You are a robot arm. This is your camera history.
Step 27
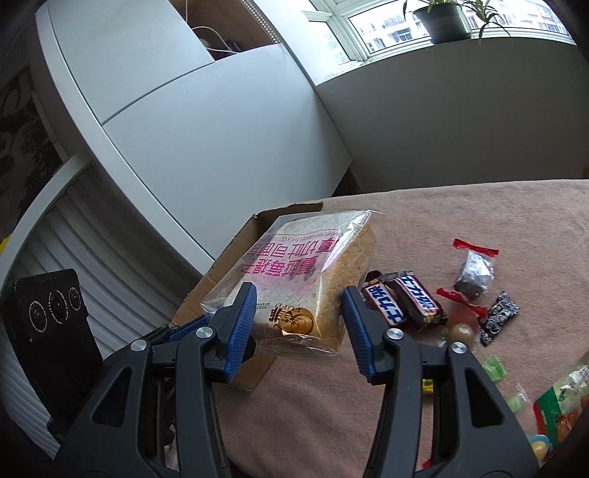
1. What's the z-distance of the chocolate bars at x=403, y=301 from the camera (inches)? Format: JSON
{"estimate_in": 7.5}
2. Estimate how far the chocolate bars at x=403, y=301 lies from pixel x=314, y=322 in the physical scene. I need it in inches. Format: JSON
{"estimate_in": 5.3}
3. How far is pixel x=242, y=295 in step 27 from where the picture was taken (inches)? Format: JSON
{"estimate_in": 4.0}
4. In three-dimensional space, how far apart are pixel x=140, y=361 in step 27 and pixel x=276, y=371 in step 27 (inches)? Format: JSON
{"estimate_in": 8.0}
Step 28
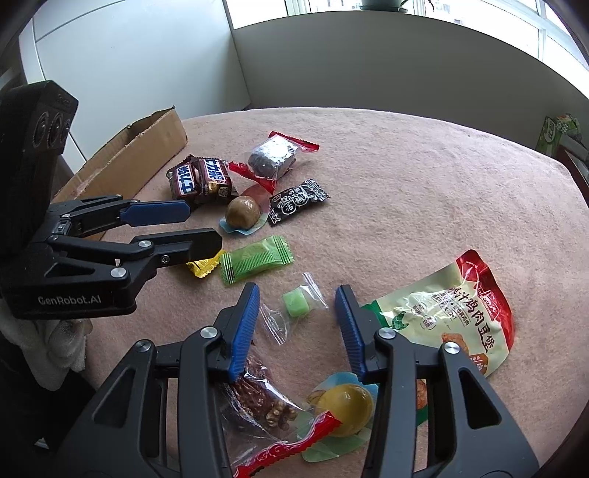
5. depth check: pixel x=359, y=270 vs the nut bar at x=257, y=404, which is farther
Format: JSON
{"estimate": "pixel x=359, y=270"}
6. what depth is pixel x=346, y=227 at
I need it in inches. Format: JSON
{"estimate_in": 6.1}
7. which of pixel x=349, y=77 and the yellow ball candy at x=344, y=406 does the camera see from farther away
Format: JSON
{"estimate": "pixel x=349, y=77"}
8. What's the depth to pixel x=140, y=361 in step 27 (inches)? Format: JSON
{"estimate_in": 2.0}
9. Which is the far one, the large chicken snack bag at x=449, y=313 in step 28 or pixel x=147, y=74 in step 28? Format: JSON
{"estimate": "pixel x=147, y=74 in step 28"}
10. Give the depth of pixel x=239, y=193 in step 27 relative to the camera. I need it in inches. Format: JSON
{"estimate_in": 18.5}
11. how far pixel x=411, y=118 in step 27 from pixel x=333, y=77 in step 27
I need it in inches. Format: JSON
{"estimate_in": 11.1}
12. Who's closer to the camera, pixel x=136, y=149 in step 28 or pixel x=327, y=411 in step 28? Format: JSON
{"estimate": "pixel x=327, y=411 in step 28"}
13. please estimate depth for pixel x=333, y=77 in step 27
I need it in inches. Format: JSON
{"estimate_in": 23.8}
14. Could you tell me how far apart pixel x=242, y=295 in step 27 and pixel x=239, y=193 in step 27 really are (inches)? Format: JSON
{"estimate_in": 15.6}
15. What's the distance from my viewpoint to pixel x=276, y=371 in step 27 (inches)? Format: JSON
{"estimate_in": 8.6}
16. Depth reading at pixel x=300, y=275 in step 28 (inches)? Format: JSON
{"estimate_in": 5.4}
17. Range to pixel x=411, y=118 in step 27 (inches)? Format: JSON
{"estimate_in": 22.5}
